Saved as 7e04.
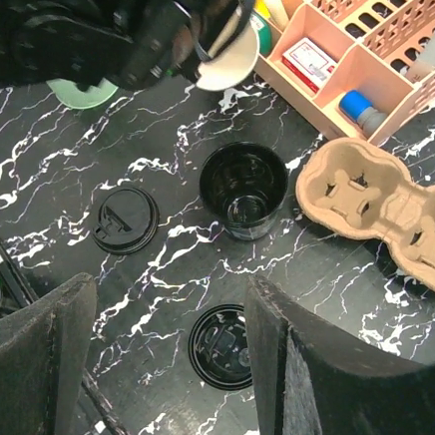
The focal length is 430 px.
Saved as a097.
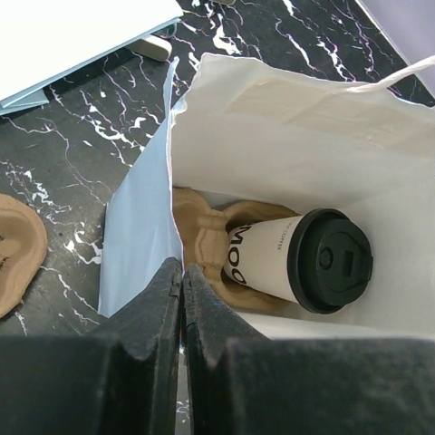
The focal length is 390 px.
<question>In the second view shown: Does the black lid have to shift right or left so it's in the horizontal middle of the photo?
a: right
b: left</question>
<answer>b</answer>
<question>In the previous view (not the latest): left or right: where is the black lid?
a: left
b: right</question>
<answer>a</answer>
